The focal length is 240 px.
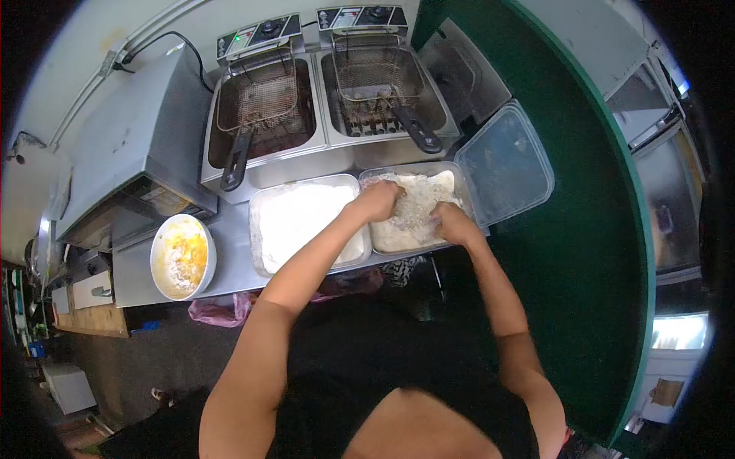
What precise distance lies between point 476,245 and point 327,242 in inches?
9.55

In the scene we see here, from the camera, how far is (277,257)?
0.486 meters

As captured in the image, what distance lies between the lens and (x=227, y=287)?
0.488 meters

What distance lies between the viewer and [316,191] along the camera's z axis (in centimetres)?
51.1

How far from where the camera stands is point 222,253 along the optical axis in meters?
0.497

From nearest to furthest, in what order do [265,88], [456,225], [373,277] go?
[456,225], [265,88], [373,277]

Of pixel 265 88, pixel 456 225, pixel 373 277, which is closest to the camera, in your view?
pixel 456 225

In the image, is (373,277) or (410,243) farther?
(373,277)

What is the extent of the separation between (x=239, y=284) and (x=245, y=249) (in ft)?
0.285

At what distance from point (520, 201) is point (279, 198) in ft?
1.701

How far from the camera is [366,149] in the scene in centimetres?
53.2

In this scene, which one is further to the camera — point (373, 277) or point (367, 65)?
point (373, 277)

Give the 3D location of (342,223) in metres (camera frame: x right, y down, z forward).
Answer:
(-0.027, -0.020, 0.367)

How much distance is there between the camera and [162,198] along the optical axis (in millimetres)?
346

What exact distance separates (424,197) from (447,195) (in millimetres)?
63

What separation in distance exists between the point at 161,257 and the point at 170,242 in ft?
0.157

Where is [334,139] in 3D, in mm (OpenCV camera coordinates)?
(-47, -177, 404)

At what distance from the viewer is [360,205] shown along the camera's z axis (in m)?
0.383

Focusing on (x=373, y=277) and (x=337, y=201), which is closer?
(x=337, y=201)

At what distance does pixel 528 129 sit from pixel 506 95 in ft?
0.302

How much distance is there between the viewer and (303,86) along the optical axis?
0.498 meters

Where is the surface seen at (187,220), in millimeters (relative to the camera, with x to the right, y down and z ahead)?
(-432, -39, 474)

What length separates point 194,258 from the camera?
1.582ft
